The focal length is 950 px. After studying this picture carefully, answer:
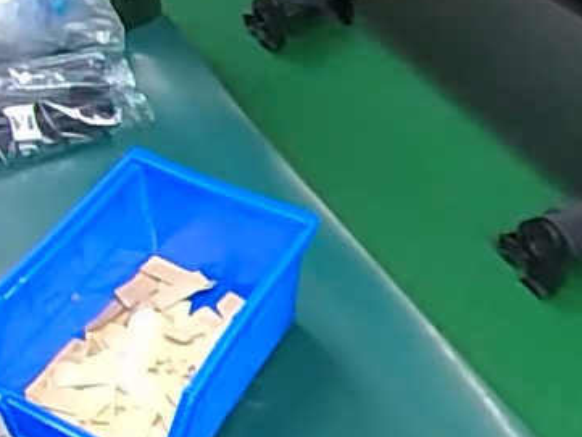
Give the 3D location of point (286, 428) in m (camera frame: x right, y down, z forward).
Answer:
(-0.003, 0.099, 0.454)

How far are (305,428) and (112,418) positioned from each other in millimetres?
91

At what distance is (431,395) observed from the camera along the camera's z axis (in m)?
0.456

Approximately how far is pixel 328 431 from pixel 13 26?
0.352 meters

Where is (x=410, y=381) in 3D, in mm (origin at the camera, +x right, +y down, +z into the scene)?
(56, 77, 462)

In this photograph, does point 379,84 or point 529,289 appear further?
point 379,84

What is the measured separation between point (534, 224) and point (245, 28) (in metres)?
0.276

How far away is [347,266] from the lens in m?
0.507

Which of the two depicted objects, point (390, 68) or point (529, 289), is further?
point (390, 68)

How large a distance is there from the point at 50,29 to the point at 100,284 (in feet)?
0.743

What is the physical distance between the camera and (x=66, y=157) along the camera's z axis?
589 millimetres

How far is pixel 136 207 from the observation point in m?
0.499

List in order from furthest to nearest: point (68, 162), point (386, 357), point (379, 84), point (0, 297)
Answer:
point (379, 84) > point (68, 162) > point (386, 357) > point (0, 297)

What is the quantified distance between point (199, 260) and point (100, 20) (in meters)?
0.216

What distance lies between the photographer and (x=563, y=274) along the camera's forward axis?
0.510 m

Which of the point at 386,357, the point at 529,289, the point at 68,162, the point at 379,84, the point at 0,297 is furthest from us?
the point at 379,84

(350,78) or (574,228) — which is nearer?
(574,228)

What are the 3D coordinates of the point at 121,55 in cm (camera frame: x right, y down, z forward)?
(-11.6, -11.2, 64.1)

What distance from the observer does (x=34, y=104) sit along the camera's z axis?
1.934 ft

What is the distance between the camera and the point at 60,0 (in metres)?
0.626

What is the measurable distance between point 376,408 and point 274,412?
48 mm

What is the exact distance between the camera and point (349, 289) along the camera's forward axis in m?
0.499

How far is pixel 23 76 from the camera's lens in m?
0.611
